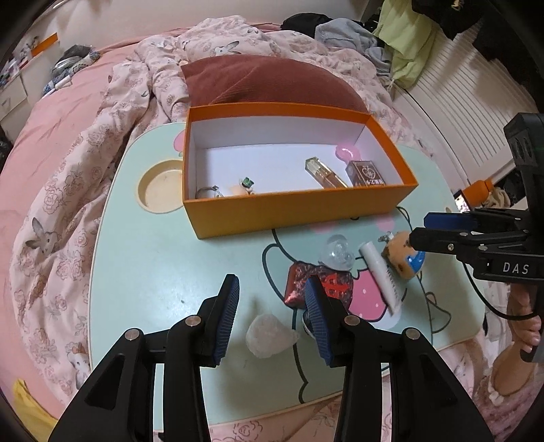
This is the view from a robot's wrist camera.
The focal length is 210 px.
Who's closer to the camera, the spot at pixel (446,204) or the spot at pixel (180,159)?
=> spot at pixel (180,159)
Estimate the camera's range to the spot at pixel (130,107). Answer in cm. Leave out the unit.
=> 26.7
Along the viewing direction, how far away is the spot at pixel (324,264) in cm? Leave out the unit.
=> 19.0
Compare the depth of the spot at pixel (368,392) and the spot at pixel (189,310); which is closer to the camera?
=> spot at pixel (368,392)
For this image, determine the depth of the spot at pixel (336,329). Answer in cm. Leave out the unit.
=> 6.8
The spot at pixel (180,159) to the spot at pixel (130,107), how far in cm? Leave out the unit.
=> 19.5
